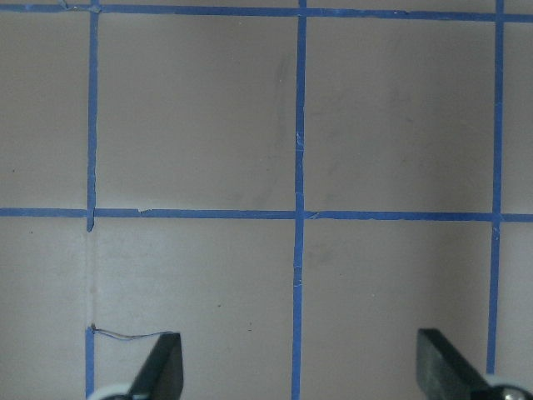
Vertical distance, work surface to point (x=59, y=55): 0.0cm
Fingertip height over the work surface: 30.1cm
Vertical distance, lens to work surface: 45.9cm
